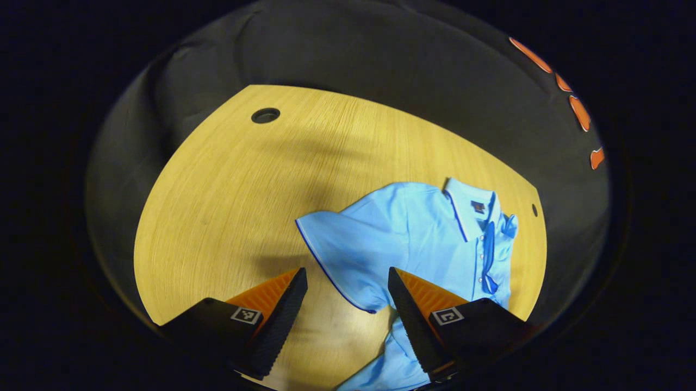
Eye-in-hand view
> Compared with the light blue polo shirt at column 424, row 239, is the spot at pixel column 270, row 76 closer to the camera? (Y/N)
N
